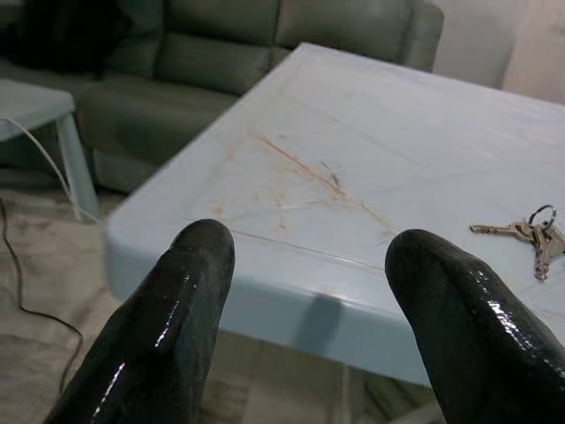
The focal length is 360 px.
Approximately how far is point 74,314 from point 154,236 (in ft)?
3.07

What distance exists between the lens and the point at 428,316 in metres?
0.08

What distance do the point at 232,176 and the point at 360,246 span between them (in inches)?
4.13

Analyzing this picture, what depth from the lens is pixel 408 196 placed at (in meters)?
0.28

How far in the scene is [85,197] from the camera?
121.0 centimetres

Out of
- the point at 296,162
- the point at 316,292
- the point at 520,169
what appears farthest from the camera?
the point at 520,169

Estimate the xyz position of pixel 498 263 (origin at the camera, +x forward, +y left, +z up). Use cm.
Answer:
(22.6, -13.4, -3.2)

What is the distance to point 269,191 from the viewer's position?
25.1 centimetres

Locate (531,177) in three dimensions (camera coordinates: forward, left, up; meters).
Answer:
(0.367, -0.252, 0.036)

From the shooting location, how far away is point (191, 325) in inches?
2.58

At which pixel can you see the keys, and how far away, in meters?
[528, 237], 0.252 meters

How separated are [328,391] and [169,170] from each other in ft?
2.70

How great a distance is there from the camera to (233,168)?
0.27 m

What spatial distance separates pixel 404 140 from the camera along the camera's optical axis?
0.39m

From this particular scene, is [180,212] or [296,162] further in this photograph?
[296,162]

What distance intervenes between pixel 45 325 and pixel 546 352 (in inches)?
43.62

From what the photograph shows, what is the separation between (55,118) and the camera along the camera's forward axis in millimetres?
996

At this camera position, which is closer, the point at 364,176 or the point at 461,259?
the point at 461,259
